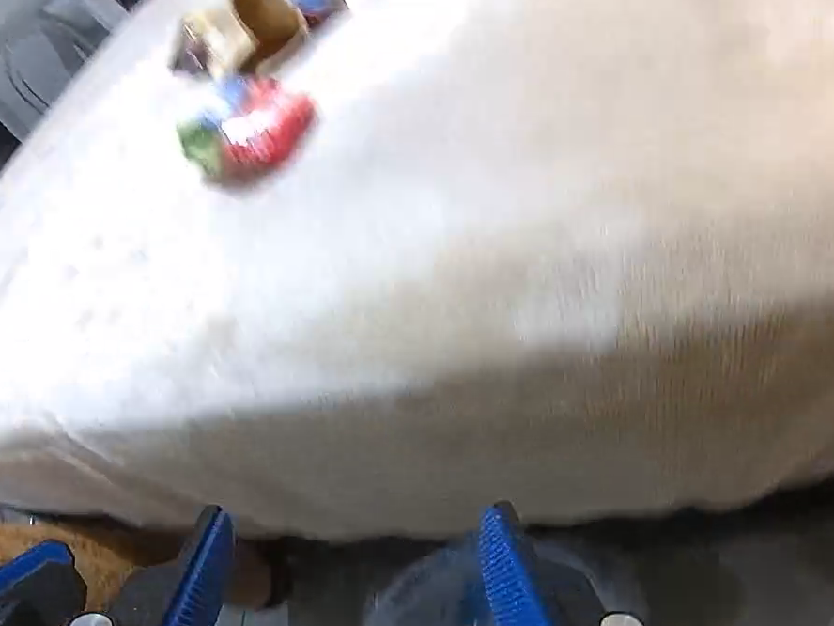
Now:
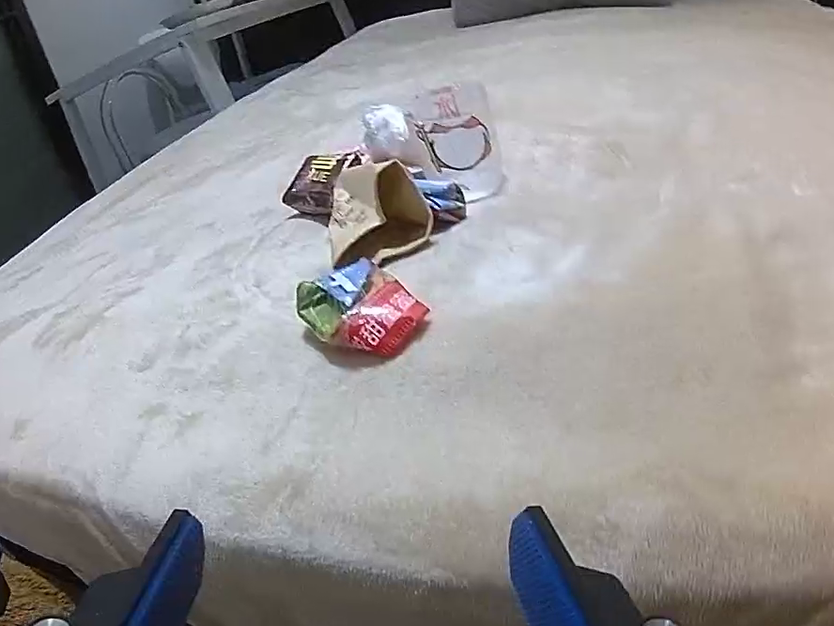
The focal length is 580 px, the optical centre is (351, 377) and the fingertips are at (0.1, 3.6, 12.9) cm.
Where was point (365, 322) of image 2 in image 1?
[246, 136]
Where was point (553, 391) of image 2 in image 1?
[468, 130]
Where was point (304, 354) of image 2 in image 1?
[206, 197]
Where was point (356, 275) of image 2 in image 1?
[230, 94]
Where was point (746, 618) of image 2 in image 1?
[789, 345]
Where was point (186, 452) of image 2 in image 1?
[121, 344]
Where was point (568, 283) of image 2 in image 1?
[460, 23]
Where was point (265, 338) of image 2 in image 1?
[168, 200]
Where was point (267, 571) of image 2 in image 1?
[228, 439]
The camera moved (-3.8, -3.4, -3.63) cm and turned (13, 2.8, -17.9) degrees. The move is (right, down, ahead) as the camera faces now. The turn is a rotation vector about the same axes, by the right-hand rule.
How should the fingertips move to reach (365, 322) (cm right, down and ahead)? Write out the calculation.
Same point in image 1: (246, 136)
Lens distortion: noticeable, but triangulation still works here
With the camera's turn undone = (246, 136) rotated by (-13, -2.8, 17.9) degrees = (280, 253)
Parallax in x = 280 - 365 = -85 px
Pixels from centre = 280 - 351 = -71 px
Depth = (focal length × move right - pixels from centre × move ahead) / parallax = (580 × (-3.8) - (-71) × (-3.63)) / (-85) = (-2204 - 257.73) / (-85) = -2461.73 / (-85) = 29.0 cm
Right of the camera = (x - centre x) × depth / focal length = (365 - 351) × 29.0 / 580 = 0.7 cm
Down from the camera = (y - centre y) × depth / focal length = (322 - 377) × 29.0 / 580 = -2.8 cm
Offset = (right, down, depth) - fingertips = (0.7, -2.8, 29.0) - (0.1, 3.6, 12.9) = (0.6, -6.4, 16.1) cm
Between the fingers? no
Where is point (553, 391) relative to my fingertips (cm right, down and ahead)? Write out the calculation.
Same point in image 1: (468, 130)
Lens distortion: too large to triangulate
Depth by eye ≈ 24.3 cm
Right of the camera ≈ 8.9 cm
Down from the camera ≈ 0.6 cm
Offset = (right, down, depth) - fingertips = (8.9, 0.6, 24.3) - (0.1, 3.6, 12.9) = (8.8, -3.0, 11.4) cm
Between the fingers? no
